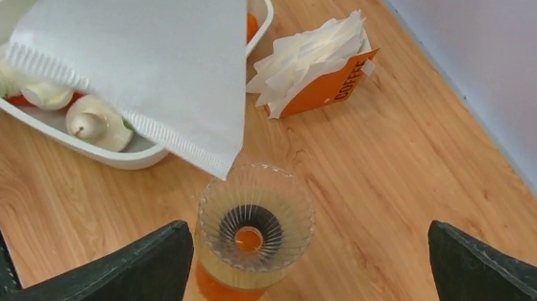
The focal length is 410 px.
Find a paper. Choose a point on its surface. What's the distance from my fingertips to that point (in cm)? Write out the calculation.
Where the fingertips would meet: at (298, 229), depth ≈ 14.9 cm
Paper: at (311, 53), depth ≈ 53.6 cm
Ahead = object depth - fingertip depth = 53.6 - 14.9 = 38.7 cm
Right of the fingertips ≈ 0.2 cm
Down from the fingertips ≈ -18.3 cm
Total distance = √(ahead² + right² + down²) = √(38.7² + 0.2² + (-18.3)²) = 42.8 cm
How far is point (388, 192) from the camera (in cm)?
61.7
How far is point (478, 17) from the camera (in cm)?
68.9
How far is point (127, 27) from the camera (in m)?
0.173
